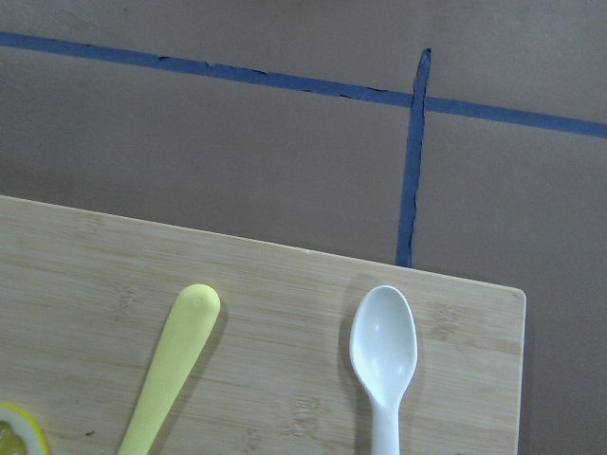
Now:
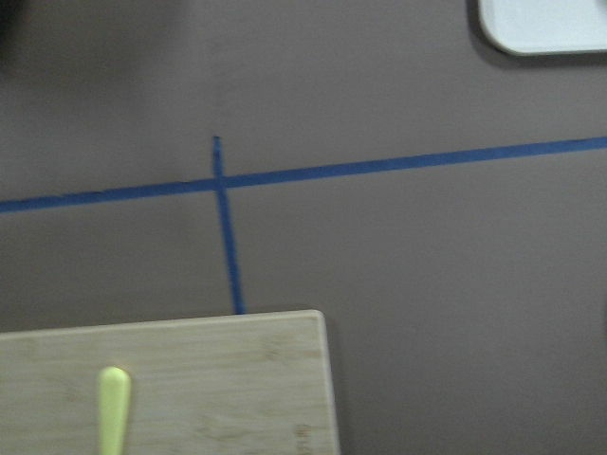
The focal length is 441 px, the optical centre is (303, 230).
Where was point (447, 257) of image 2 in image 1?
out of view
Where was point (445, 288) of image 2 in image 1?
out of view
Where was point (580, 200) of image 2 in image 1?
out of view
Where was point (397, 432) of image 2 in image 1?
out of view
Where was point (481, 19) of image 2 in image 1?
out of view
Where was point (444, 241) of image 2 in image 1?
out of view
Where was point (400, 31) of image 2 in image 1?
out of view
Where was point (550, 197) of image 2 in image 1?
out of view
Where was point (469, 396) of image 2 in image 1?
out of view
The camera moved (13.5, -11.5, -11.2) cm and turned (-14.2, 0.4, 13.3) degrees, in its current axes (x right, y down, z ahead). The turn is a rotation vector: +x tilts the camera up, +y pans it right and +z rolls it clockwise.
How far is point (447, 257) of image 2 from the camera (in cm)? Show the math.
In image 1: out of view, so can't triangulate
Depth by eye ≈ 36.5 cm
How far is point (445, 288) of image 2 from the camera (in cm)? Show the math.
In image 1: out of view, so can't triangulate
Depth by eye ≈ 36.5 cm
